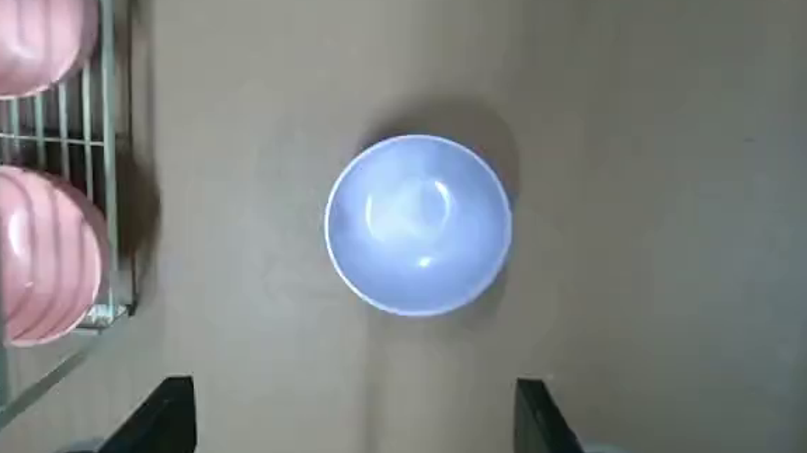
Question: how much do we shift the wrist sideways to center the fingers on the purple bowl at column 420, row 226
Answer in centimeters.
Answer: The off-center distance of the purple bowl at column 420, row 226 from the gripper centerline is 3.0 cm to the right.

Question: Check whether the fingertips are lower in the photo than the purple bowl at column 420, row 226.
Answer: Yes.

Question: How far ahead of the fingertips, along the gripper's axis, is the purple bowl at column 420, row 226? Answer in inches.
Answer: The forward offset of the purple bowl at column 420, row 226 from the gripper's fingertips along the gripper's pointing direction is 11.2 in.

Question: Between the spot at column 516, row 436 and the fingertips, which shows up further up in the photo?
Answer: The fingertips are further up in the photo.

